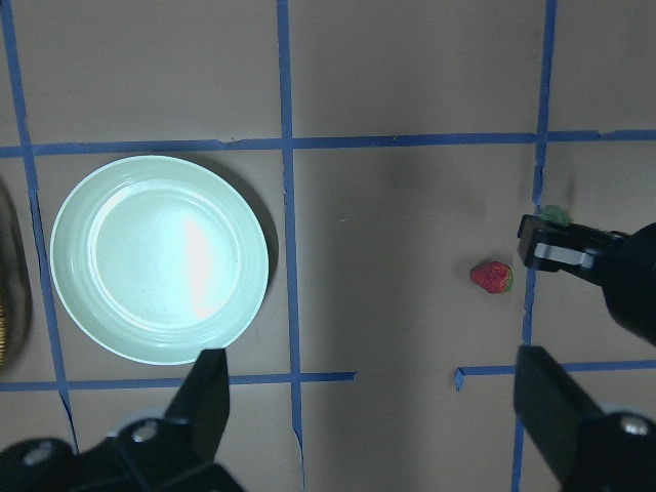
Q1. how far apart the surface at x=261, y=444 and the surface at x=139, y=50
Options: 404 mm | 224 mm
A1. 404 mm

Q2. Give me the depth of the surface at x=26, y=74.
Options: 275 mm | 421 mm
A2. 421 mm

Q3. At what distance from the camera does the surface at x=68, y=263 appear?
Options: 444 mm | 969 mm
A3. 444 mm

